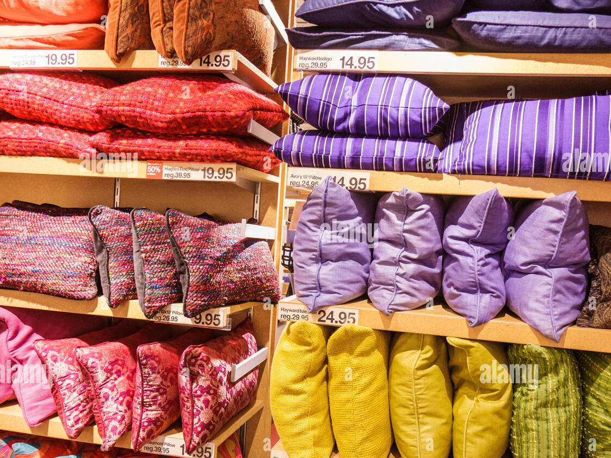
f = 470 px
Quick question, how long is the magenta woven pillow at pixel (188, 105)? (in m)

0.494

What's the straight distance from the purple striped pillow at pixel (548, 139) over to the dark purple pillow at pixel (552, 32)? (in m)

0.249

